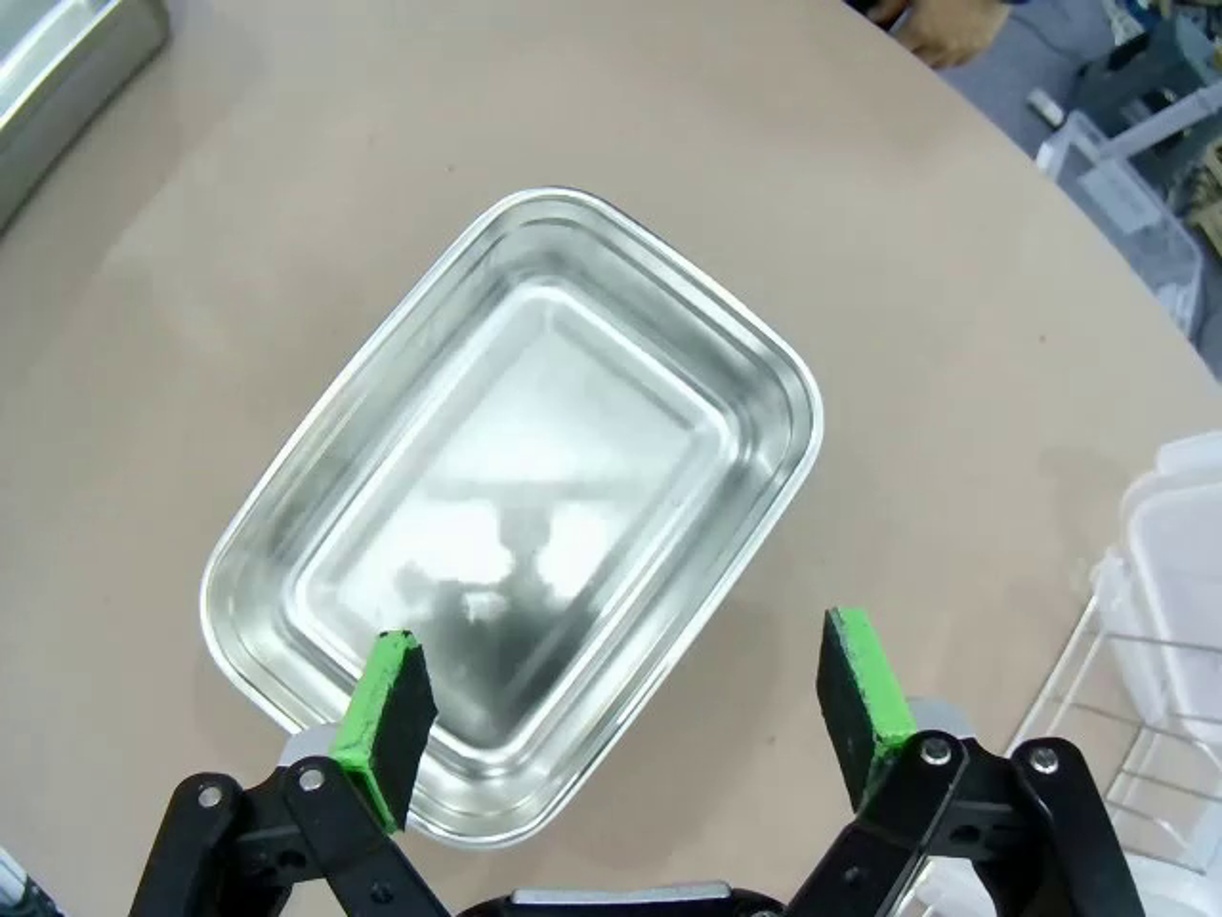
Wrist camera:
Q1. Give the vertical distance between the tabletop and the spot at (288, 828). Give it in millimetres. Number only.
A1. 158

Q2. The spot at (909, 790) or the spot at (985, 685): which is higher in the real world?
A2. spot at (909, 790)

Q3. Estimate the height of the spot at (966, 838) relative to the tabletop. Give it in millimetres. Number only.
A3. 169

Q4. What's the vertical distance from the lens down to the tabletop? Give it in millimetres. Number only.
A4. 251

